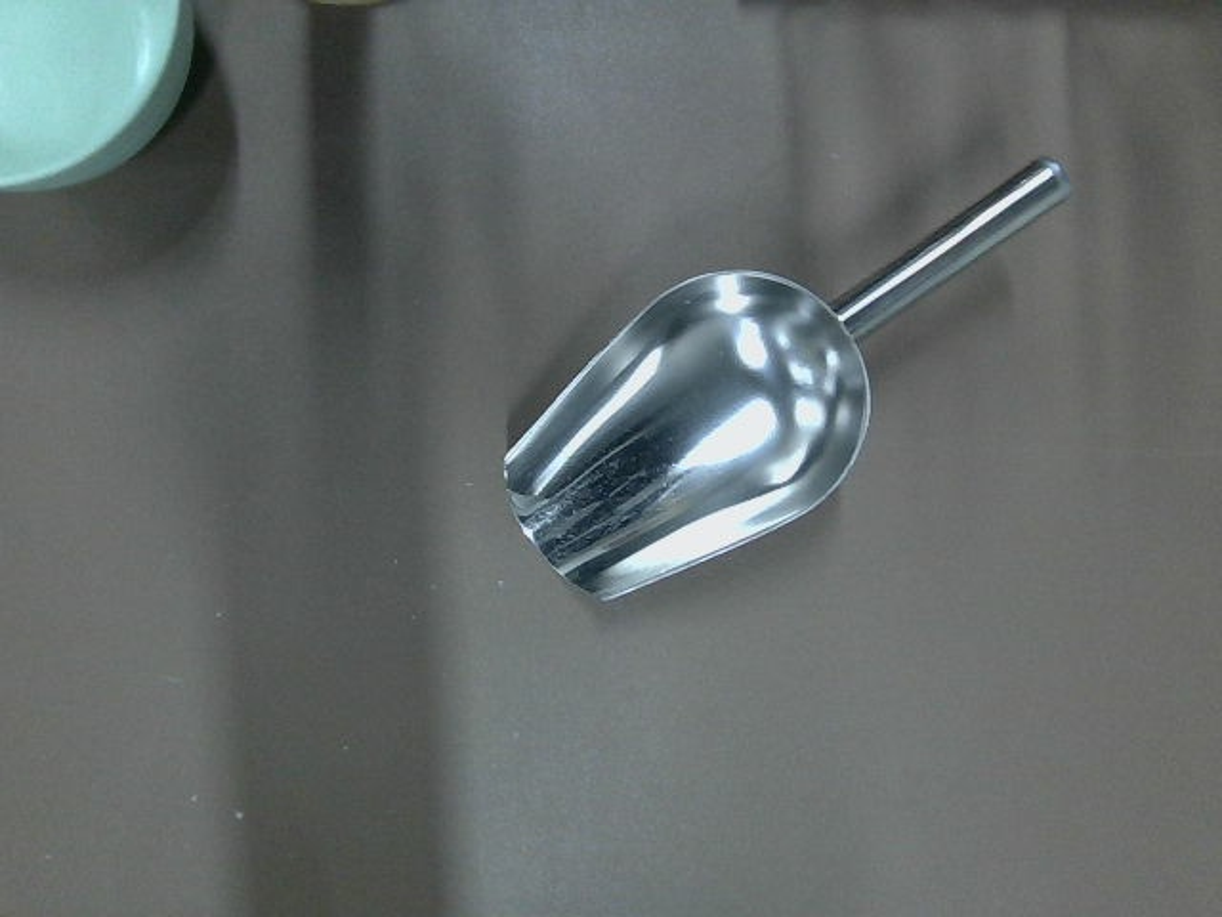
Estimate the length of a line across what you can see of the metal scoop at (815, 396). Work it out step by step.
Physical size ≈ 8.2 cm
Opposite edges: (753, 271), (850, 466)
Size in pixels = √((850 − 753)² + (466 − 271)²) = 218 px
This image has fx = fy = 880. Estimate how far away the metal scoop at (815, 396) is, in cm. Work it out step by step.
Distance = focal length × physical size / size in pixels = 880 × 8.2 / 218 = 33.1 cm
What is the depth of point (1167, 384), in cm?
38.0
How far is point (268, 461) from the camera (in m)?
0.365
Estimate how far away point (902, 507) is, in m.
0.377
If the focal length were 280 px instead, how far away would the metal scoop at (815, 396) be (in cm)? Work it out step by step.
Distance = focal length × physical size / size in pixels = 280 × 8.2 / 218 = 10.5 cm
